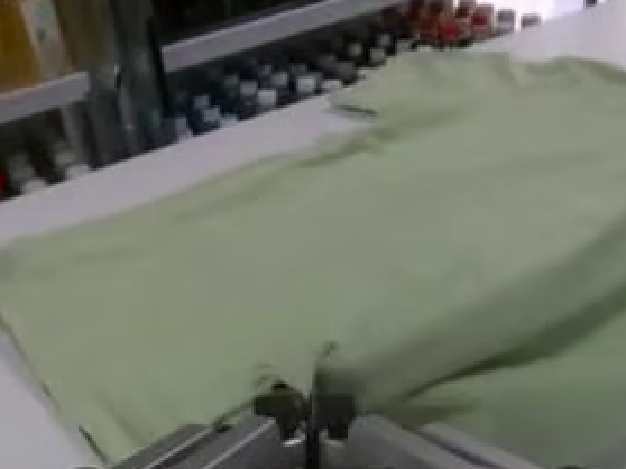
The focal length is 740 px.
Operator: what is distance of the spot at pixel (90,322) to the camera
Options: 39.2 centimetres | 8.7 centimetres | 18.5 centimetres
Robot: 39.2 centimetres
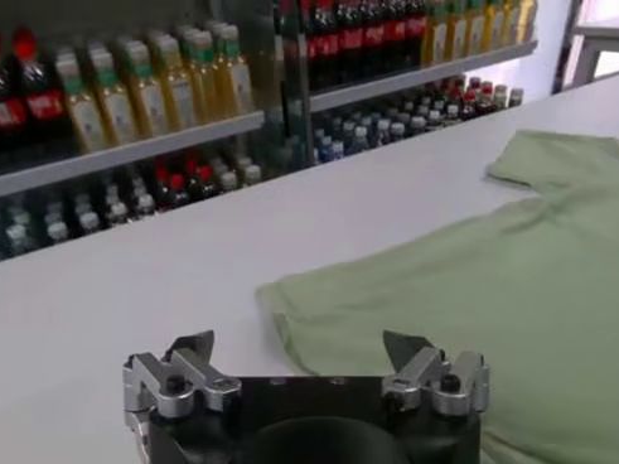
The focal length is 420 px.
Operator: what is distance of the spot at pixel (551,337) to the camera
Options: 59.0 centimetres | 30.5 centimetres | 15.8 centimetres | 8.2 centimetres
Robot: 30.5 centimetres
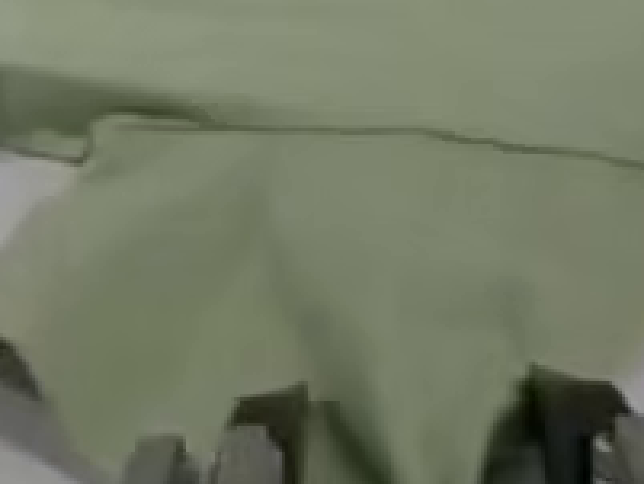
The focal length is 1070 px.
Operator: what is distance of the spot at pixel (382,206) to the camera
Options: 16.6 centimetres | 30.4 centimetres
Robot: 30.4 centimetres
